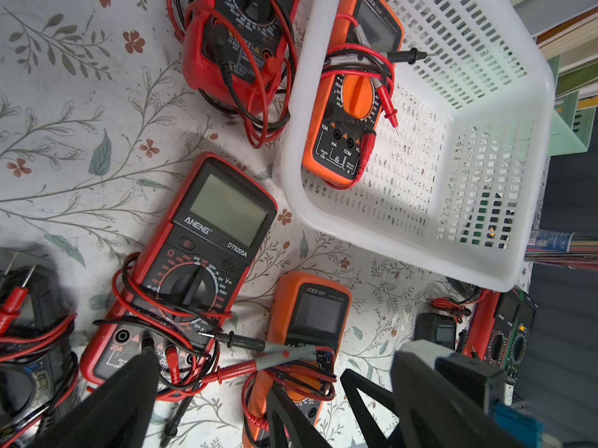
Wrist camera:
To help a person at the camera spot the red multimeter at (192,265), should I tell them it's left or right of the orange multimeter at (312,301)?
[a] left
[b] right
a

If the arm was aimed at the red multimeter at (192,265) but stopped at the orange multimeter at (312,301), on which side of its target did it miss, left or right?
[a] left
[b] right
b

